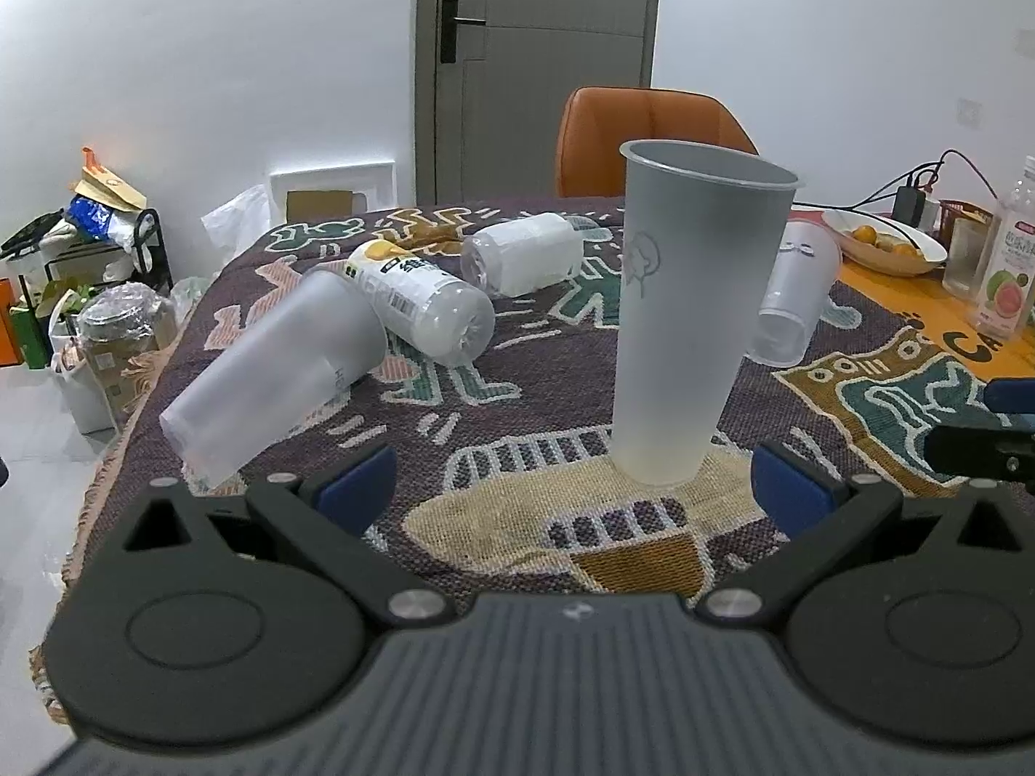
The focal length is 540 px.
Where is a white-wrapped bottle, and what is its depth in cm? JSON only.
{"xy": [442, 314], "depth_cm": 36.5}
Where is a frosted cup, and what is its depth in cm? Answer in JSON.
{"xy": [704, 210], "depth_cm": 20.8}
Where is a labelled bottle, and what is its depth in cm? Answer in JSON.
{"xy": [1023, 226], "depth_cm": 44.6}
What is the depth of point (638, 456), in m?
0.29
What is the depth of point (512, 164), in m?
1.89
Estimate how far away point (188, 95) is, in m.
1.34
